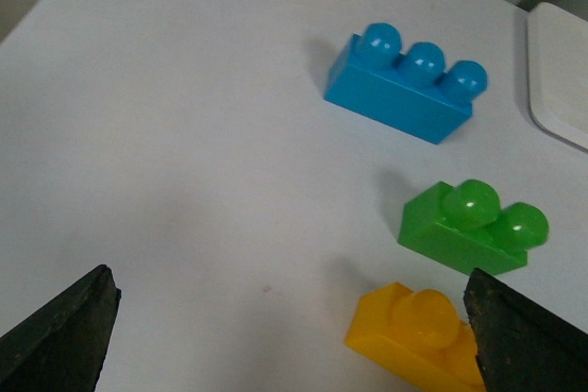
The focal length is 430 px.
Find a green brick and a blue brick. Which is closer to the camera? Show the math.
Green brick: pixel (471, 224), depth ≈ 23.2 cm
Blue brick: pixel (406, 87), depth ≈ 27.5 cm
Compare the depths: 23.2 < 27.5
Closer to the camera: green brick
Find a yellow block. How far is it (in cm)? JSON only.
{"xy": [415, 338], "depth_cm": 18.8}
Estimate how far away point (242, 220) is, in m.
0.25
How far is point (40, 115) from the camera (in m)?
0.24
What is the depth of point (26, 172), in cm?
22.5
